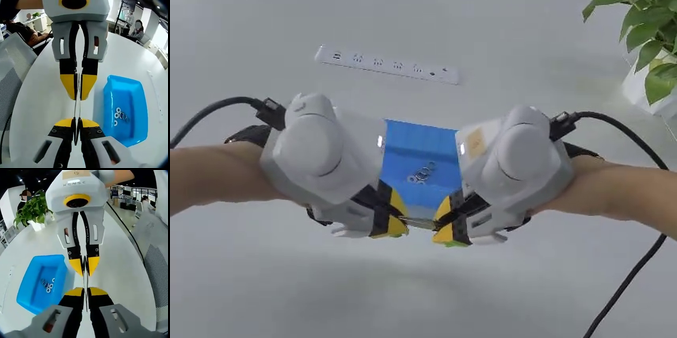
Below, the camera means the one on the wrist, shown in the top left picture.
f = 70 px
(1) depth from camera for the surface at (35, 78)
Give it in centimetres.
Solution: 19.8
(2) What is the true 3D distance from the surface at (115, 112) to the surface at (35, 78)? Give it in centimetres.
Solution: 25.7
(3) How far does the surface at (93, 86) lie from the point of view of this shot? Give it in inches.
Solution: 8.3
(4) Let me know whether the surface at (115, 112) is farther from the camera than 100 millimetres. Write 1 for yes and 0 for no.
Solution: 1
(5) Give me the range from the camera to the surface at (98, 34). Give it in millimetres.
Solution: 83
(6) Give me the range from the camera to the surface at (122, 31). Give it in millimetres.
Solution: 1552
